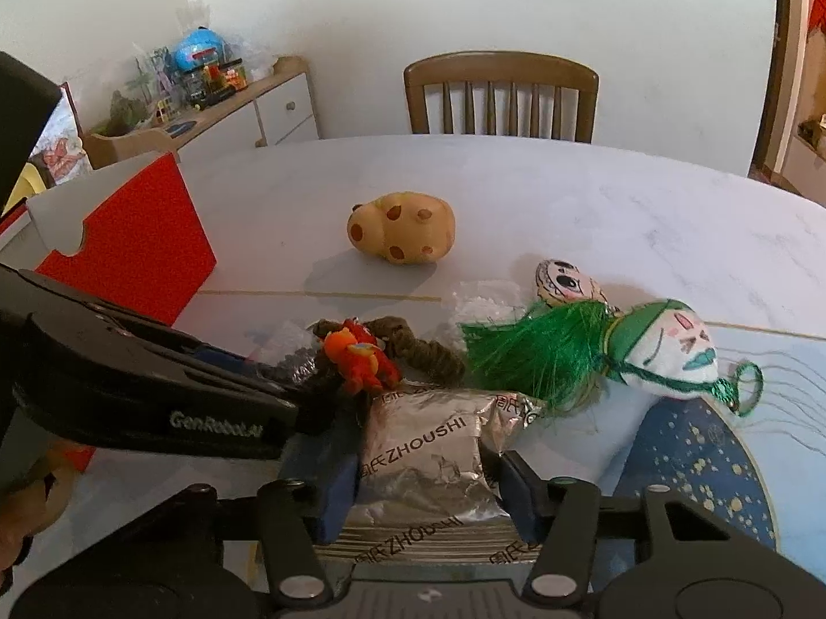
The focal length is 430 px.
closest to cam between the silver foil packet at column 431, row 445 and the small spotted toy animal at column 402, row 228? the silver foil packet
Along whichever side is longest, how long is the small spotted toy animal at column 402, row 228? about 0.072 m
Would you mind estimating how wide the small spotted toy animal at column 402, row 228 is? about 0.047 m
